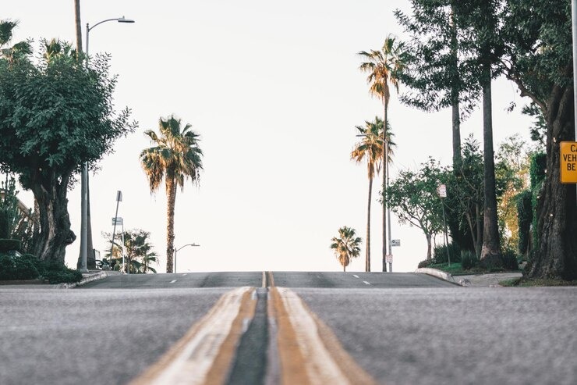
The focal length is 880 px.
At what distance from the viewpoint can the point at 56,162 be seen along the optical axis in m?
30.6

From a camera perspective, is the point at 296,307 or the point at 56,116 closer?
the point at 296,307

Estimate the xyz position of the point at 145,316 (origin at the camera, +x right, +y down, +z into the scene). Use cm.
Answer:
(-147, 127, 909)

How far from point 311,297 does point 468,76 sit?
56.5 ft

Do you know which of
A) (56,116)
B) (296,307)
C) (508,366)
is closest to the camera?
(508,366)

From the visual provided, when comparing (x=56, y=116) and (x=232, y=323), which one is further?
(x=56, y=116)

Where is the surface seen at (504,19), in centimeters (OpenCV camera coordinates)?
(606, -486, 2483)

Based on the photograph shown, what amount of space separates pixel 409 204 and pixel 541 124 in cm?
839

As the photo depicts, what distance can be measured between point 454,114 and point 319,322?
30113 mm

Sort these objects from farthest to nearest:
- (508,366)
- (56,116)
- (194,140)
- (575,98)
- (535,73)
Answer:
(194,140) > (56,116) > (535,73) > (575,98) > (508,366)

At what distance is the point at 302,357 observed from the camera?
559 cm

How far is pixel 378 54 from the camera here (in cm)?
5738

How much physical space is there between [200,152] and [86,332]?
5105 centimetres

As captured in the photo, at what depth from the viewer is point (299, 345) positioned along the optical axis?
6.21m

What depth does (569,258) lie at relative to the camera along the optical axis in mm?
22234

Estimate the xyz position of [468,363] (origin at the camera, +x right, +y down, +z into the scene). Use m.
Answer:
(1.12, 1.06, 5.51)

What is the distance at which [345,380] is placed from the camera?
472cm

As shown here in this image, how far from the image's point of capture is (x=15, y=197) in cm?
3909

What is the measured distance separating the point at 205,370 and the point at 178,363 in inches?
16.0

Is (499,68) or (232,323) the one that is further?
(499,68)

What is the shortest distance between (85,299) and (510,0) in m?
14.8

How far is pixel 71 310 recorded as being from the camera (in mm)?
10570

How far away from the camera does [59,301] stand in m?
12.4
